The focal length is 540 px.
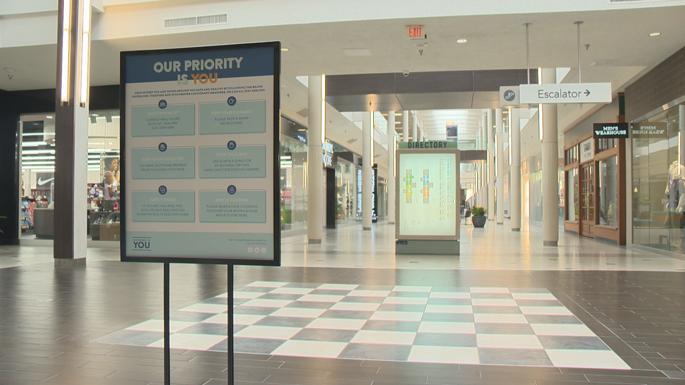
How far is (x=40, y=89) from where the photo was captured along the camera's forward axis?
1409 centimetres

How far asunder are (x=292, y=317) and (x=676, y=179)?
27.7 ft

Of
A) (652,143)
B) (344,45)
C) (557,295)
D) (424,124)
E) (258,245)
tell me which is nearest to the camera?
(258,245)

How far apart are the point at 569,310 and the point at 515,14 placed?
448cm

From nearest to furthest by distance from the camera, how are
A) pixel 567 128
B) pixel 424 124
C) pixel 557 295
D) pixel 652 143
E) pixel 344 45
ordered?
pixel 557 295, pixel 344 45, pixel 652 143, pixel 567 128, pixel 424 124

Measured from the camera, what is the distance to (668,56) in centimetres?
1031

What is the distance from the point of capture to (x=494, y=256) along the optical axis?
11.0 m

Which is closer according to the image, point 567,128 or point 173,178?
point 173,178

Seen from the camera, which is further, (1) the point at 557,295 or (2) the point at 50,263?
(2) the point at 50,263

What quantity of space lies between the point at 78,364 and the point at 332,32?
6.55 metres

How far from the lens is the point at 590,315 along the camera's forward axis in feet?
16.8

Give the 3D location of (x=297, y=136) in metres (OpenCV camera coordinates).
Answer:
(-1.59, -2.00, 19.25)

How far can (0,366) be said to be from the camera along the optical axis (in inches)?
140

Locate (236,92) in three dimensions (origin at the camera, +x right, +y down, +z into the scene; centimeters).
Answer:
(-51, -49, 262)

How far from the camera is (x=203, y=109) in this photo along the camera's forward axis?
104 inches

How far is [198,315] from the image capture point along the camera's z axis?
5188 millimetres

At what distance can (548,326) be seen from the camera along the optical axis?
15.3 feet

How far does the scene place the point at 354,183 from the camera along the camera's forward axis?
31.3 meters

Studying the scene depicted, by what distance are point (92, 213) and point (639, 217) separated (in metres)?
13.4

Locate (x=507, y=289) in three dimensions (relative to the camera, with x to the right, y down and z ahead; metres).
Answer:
(2.04, 1.20, 6.71)

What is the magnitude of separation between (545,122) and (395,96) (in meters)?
4.23

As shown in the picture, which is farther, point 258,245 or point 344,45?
point 344,45

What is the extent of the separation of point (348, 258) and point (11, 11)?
7478 mm
